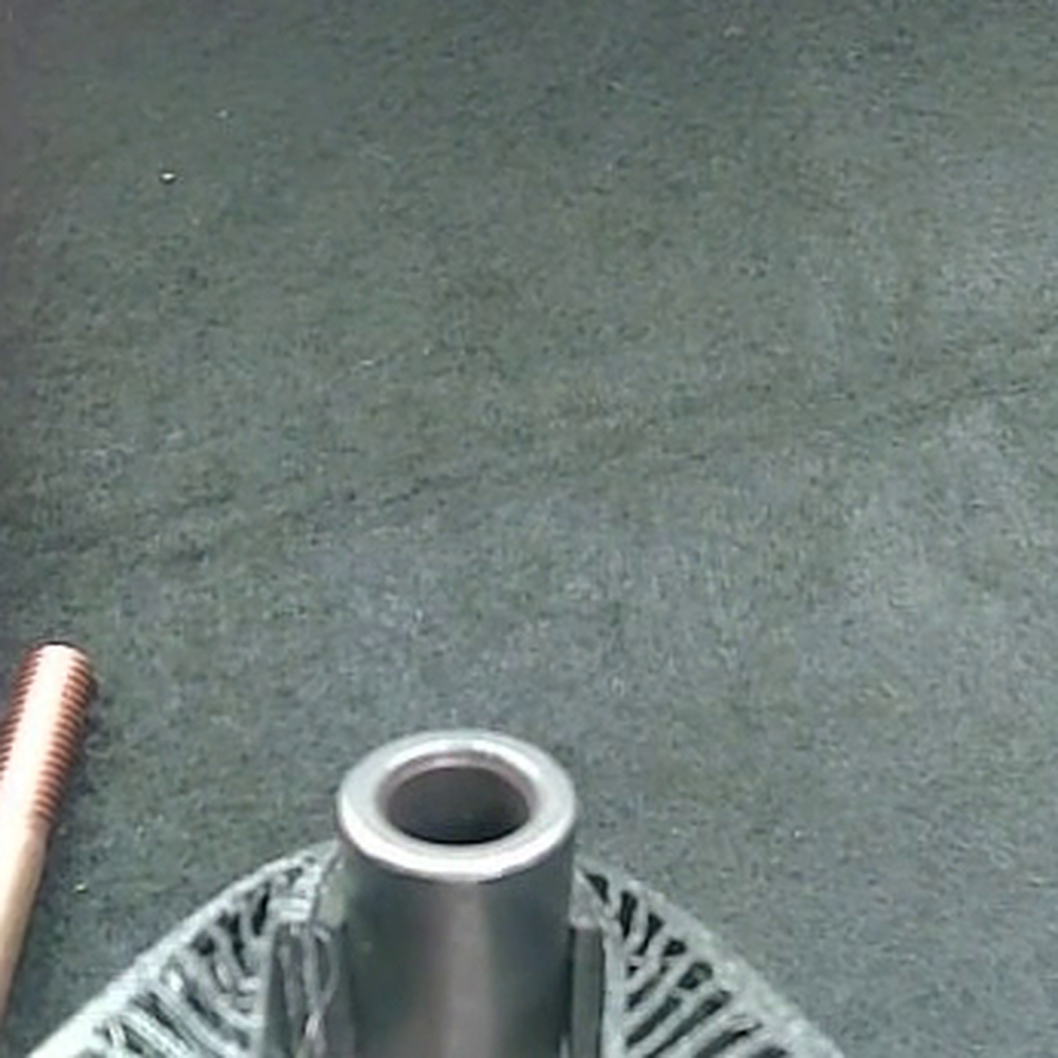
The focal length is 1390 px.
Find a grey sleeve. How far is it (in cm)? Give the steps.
Position in the image: (457, 952)
Edge pixels: (344, 957), (570, 957)
Apparent size = 570 - 344 = 226 px
Actual size ≈ 1.9 cm
Depth = focal length · actual size / apparent size = 1390 · 1.9 / 226 = 11.7 cm
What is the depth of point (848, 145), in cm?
24.0
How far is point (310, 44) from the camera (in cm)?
27.2
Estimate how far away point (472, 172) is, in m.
0.250
